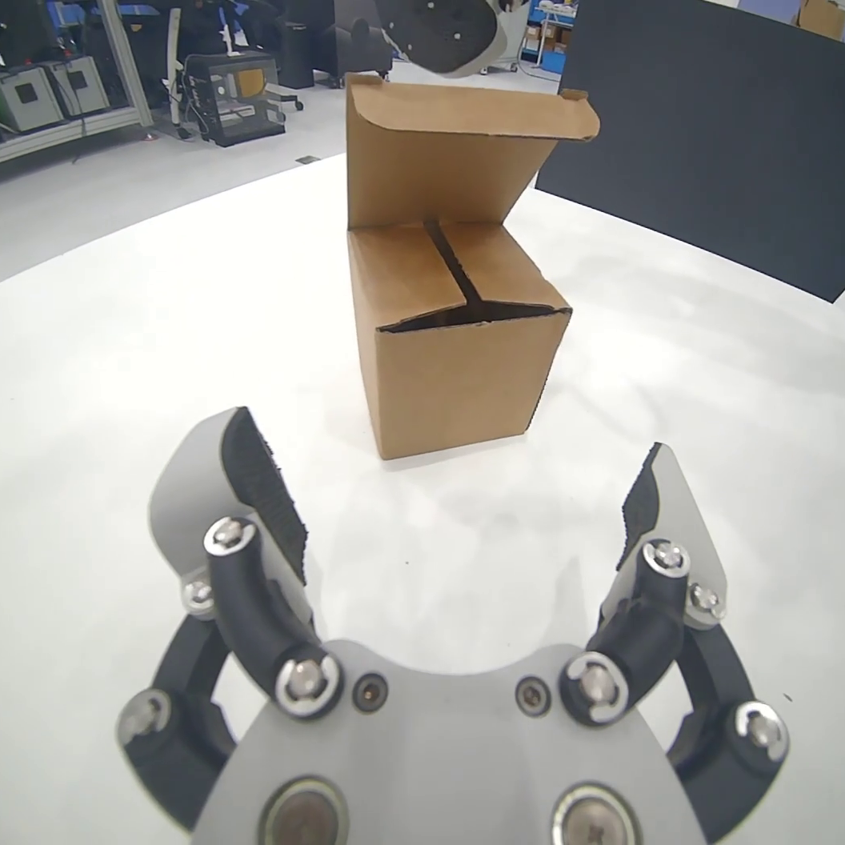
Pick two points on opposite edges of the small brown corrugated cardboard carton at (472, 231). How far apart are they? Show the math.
Physical size ≈ 14.7 cm
Edges: (472, 88), (472, 442)
Apparent size = 442 - 88 = 354 px
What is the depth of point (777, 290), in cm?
35.9
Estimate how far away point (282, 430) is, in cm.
20.5
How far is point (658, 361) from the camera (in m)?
0.271
